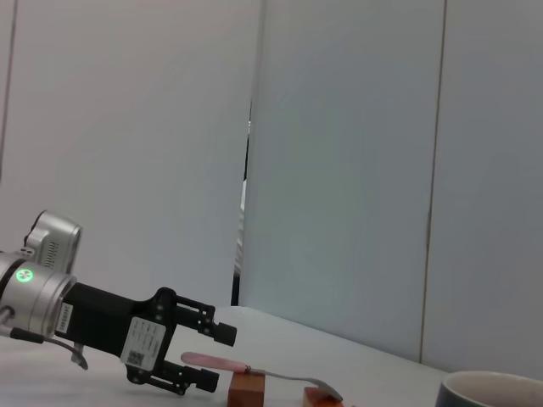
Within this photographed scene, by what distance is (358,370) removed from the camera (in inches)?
23.84

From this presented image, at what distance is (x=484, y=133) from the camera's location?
24.76 inches

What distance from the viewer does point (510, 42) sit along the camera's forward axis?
613 millimetres

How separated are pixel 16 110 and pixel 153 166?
0.705ft

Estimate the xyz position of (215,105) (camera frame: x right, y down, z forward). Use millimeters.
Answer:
(-110, -177, 919)

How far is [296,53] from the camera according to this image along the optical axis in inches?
35.51

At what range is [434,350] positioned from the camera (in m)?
0.66

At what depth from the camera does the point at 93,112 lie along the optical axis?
779 mm

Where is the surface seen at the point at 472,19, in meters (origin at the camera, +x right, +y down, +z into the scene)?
(0.245, -0.233, 0.653)

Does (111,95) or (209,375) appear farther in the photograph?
(111,95)

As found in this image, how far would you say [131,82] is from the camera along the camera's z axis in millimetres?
816

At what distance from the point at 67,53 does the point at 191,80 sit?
0.674ft

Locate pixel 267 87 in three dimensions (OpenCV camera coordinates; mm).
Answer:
(-18, -217, 954)

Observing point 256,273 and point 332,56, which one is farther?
point 256,273

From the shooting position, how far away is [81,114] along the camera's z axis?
76.8cm

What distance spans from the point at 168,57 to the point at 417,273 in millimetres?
525

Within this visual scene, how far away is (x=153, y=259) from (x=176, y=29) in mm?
387

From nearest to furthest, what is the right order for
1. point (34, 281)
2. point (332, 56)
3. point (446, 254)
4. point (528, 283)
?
point (34, 281) < point (528, 283) < point (446, 254) < point (332, 56)

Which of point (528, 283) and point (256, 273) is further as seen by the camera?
point (256, 273)

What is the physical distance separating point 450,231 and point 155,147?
479mm

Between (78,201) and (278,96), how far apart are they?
15.30 inches

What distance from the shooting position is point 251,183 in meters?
0.97

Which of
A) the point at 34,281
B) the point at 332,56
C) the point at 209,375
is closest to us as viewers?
the point at 34,281
